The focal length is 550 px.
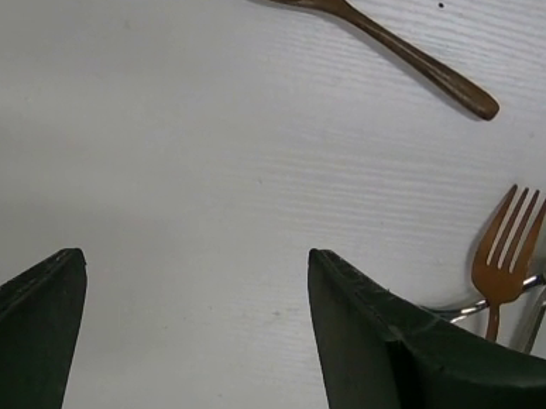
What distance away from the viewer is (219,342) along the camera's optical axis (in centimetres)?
29.2

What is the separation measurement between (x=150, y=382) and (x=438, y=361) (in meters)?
0.245

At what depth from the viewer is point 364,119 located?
28.2 cm

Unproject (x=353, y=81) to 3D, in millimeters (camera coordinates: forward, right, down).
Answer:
(277, 39, -61)

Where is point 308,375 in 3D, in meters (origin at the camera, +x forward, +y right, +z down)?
(0.305, 0.019, 0.093)

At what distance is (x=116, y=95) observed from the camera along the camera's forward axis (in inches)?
10.20

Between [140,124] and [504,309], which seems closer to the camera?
[140,124]

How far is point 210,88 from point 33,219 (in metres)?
0.109

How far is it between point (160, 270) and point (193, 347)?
0.047m

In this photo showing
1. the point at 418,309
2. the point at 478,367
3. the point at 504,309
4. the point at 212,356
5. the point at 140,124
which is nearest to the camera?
the point at 478,367

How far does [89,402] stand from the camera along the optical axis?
288 mm

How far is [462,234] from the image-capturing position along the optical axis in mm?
303

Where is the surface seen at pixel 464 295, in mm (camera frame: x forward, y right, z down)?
(310, 103, 49)

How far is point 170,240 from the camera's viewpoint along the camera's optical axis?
277 mm

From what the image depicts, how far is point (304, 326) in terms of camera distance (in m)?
0.299

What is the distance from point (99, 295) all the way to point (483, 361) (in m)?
0.234

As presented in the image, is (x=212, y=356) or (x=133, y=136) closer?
(x=133, y=136)

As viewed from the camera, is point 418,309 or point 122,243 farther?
point 122,243

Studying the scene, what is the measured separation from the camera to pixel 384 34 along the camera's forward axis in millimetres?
267

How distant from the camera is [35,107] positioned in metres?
0.254

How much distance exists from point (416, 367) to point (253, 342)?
9.05 inches

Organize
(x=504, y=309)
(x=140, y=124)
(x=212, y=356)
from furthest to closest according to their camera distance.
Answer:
1. (x=504, y=309)
2. (x=212, y=356)
3. (x=140, y=124)

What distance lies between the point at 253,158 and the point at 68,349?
0.528 ft
